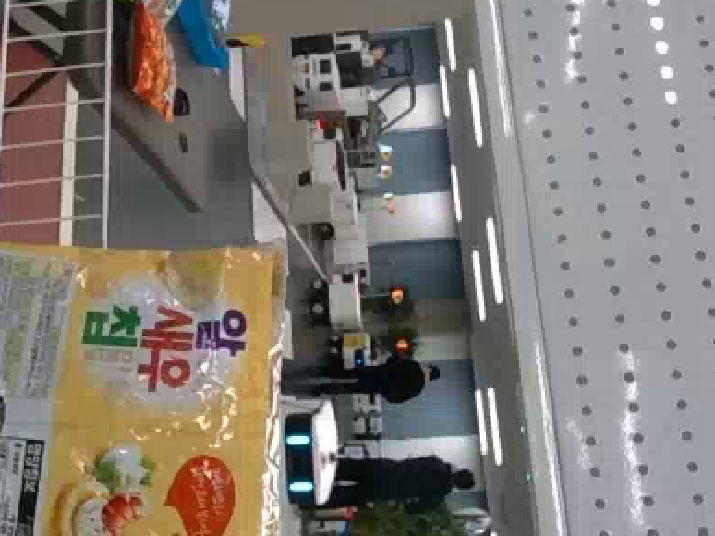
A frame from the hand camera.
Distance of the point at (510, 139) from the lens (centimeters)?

43.9 centimeters

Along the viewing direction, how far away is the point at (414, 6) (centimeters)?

238.9 centimeters

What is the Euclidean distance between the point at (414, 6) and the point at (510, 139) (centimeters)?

210.9 centimeters

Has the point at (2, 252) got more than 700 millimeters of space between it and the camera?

no

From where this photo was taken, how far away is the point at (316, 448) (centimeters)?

432.8 centimeters

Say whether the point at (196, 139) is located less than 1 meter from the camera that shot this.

no

